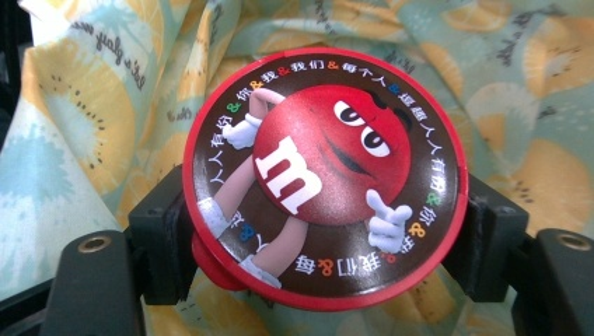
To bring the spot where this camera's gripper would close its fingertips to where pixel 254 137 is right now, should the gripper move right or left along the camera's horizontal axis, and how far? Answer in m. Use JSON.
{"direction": "left", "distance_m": 0.019}

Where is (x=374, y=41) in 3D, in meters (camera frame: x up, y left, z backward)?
(0.074, -0.046, -0.175)

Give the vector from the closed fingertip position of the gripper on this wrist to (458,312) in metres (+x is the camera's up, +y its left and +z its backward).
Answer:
(-0.050, -0.056, -0.009)

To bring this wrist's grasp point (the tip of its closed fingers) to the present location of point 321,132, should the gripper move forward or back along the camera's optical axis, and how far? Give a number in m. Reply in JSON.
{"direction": "back", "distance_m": 0.035}

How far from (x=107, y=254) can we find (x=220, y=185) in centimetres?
2.7

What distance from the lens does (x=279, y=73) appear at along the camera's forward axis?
0.09 meters

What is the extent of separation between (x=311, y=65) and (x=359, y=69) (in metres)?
0.01

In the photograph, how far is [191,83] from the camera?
5.70 inches

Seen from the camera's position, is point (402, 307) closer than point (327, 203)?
No

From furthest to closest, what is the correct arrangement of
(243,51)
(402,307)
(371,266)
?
(243,51)
(402,307)
(371,266)

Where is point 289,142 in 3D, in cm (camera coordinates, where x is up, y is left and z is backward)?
(0.7, 0.2, -7.6)

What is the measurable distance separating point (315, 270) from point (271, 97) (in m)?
0.05

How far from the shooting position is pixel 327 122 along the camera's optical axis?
0.258 feet

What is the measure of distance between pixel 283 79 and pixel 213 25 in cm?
9.8

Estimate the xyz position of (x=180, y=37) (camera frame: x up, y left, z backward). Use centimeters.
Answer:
(6.8, 5.9, -15.5)

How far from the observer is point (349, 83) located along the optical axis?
84 millimetres

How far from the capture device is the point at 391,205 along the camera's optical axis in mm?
71

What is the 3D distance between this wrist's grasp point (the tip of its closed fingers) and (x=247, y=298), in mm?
60

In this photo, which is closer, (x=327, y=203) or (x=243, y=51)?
(x=327, y=203)

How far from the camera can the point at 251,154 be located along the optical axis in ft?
0.25

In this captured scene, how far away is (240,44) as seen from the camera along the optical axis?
0.614 ft

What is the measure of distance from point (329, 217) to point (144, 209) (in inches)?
1.65

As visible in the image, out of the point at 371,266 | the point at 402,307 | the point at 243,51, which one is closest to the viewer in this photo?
the point at 371,266

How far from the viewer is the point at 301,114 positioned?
3.12 inches

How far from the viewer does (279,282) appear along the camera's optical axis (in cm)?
6.4

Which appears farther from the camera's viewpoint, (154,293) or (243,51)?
(243,51)

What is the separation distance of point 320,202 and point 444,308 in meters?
0.09
